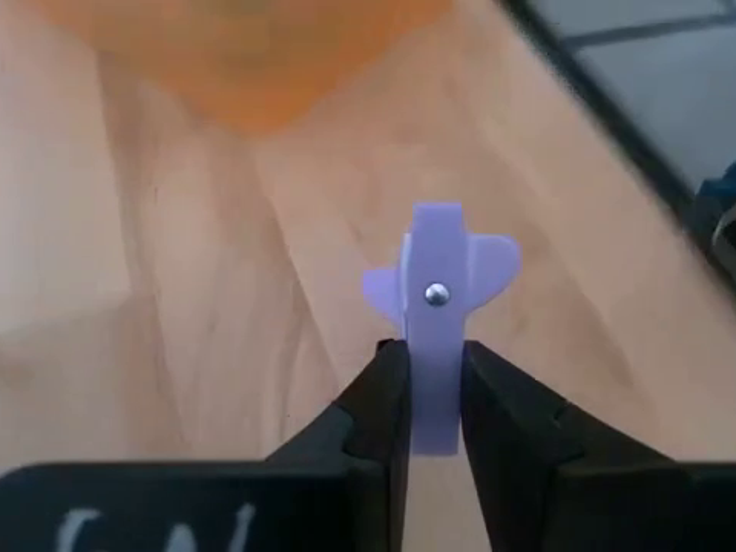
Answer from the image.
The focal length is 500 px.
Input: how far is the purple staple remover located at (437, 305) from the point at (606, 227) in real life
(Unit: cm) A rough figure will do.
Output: approx 12 cm
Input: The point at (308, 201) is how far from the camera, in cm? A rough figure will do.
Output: Around 19 cm.
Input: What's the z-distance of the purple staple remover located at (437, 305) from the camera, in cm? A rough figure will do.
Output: Around 10 cm.
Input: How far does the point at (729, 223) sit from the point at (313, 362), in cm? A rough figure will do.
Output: Roughly 15 cm in a straight line.
